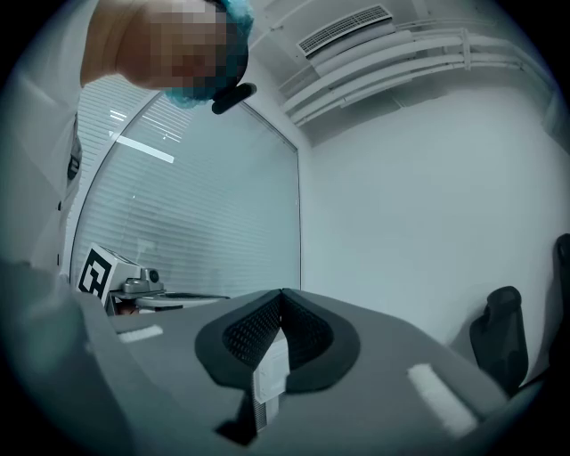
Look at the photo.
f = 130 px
<question>Judge whether the point at [184, 159] lies more than 21 cm away from the camera.</question>
<answer>yes</answer>
<question>Judge whether the point at [212, 175] lies more than 50 cm away from the camera.</question>
<answer>yes</answer>
<question>Judge whether the point at [378, 291] lies more than 200 cm away from the camera.</question>
<answer>no</answer>
<question>Judge whether the point at [302, 103] lies more than 190 cm away from the camera.</question>
<answer>no</answer>
<question>Judge whether the point at [245, 259] lies more than 30 cm away from the camera.</question>
<answer>yes</answer>
<question>Judge whether the point at [267, 162] lies more than 70 cm away from the camera.</question>
<answer>yes</answer>
